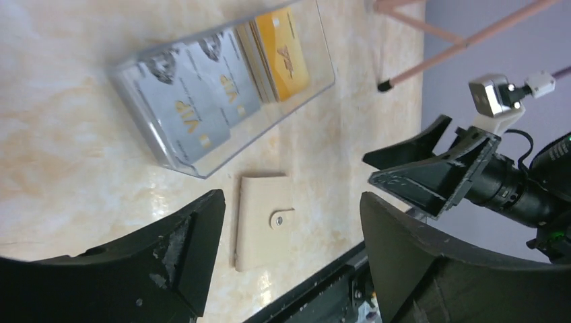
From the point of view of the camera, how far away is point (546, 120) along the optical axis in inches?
23.76

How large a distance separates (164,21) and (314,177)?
0.265 metres

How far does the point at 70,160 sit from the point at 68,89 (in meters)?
0.050

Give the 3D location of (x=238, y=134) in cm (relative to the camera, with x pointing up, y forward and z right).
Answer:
(2.9, 31.3, -5.5)

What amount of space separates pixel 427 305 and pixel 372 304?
0.551 m

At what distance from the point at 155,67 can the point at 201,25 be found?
81 mm

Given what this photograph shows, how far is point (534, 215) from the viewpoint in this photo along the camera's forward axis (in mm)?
320

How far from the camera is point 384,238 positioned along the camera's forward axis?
0.110m

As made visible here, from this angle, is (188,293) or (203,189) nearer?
(188,293)

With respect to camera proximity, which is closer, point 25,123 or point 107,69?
point 25,123

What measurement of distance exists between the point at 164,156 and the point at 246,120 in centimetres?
10.6

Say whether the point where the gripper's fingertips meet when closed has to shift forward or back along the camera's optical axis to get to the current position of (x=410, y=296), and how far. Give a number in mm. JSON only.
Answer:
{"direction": "back", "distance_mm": 64}

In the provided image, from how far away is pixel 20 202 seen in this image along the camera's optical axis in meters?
0.188

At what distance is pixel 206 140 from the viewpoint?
25.3cm

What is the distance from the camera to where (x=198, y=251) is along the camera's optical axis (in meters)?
0.109

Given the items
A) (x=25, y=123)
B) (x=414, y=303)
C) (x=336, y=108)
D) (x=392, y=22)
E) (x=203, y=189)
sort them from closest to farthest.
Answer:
(x=414, y=303) < (x=25, y=123) < (x=203, y=189) < (x=336, y=108) < (x=392, y=22)

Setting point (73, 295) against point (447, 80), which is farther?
point (447, 80)

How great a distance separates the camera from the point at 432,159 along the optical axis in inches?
11.91

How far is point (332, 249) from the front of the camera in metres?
0.473

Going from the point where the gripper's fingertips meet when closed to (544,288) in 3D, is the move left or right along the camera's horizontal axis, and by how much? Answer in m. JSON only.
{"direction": "right", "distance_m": 0.039}

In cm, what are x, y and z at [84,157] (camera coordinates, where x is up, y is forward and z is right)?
(0.3, 21.1, -15.1)

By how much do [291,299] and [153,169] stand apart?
27.3 cm

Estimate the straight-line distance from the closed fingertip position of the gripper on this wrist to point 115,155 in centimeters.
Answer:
15.9

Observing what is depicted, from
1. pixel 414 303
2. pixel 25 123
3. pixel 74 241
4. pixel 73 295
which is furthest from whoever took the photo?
pixel 74 241

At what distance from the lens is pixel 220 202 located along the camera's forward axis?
14.2 centimetres

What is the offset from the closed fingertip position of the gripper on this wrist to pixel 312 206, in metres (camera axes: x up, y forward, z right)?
(-0.046, 0.272, 0.031)

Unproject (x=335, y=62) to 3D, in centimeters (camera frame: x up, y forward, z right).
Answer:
(14.7, 43.3, 6.8)
